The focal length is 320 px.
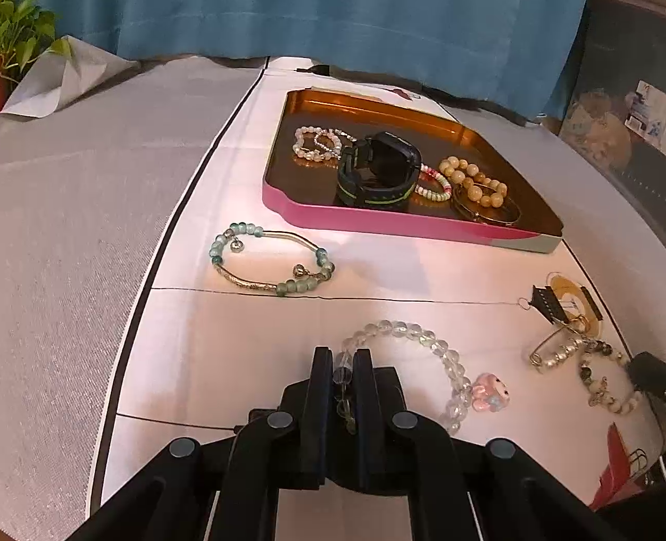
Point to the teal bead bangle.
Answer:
(270, 266)

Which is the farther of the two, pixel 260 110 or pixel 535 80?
pixel 535 80

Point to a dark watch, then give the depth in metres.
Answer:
(379, 175), 0.240 metres

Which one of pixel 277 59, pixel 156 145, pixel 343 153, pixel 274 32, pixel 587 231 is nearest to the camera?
pixel 343 153

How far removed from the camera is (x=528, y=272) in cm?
20.0

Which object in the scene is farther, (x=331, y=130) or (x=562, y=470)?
(x=331, y=130)

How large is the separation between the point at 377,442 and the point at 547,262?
0.22 metres

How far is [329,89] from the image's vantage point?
44.1 cm

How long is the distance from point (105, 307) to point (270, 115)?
0.899 feet

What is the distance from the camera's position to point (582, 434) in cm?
11.4

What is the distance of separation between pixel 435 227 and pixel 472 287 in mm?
45

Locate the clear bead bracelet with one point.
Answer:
(415, 333)

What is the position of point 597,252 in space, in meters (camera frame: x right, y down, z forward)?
(0.275, -0.021, 0.248)

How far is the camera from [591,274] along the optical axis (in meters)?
0.22

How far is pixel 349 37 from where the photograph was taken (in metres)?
0.43

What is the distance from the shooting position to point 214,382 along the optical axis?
0.12m

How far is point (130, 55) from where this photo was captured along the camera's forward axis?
407mm

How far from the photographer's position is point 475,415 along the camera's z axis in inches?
4.76

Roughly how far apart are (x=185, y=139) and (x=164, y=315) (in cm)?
20.1

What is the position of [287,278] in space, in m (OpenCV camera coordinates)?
(-0.023, 0.004, 0.161)

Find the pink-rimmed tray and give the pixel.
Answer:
(397, 225)
